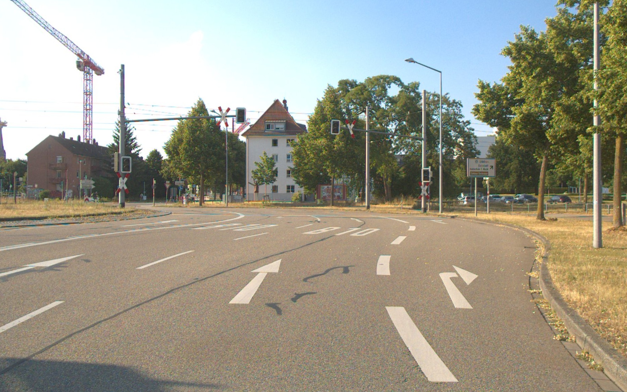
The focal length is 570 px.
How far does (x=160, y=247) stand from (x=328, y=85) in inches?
1716

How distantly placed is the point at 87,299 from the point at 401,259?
272 inches

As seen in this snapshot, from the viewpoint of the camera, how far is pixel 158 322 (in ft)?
22.5

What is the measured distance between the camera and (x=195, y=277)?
9.99 metres

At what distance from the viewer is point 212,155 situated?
219 feet

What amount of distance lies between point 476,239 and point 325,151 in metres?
35.8

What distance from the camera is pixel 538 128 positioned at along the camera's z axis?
94.8ft

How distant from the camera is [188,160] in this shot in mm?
66406

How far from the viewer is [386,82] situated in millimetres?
62224

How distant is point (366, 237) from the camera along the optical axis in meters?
18.5

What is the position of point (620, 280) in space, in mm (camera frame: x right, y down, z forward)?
(4988, 1308, 9344)

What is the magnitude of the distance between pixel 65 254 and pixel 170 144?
55.2 meters

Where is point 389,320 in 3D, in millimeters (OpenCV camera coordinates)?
(909, 1409, 6864)

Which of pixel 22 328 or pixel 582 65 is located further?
pixel 582 65

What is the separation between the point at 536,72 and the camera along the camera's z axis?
1932cm

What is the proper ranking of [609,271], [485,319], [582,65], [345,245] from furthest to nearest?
[582,65] > [345,245] > [609,271] > [485,319]

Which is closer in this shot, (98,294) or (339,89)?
(98,294)

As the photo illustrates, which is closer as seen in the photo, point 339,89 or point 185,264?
point 185,264

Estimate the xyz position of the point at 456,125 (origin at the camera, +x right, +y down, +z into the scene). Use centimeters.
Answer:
(1706, -809, 6850)

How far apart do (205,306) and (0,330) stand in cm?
237

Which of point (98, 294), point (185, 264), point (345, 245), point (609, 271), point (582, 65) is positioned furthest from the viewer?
point (582, 65)

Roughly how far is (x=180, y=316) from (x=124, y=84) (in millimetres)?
31664

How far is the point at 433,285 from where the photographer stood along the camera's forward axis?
9.44 m
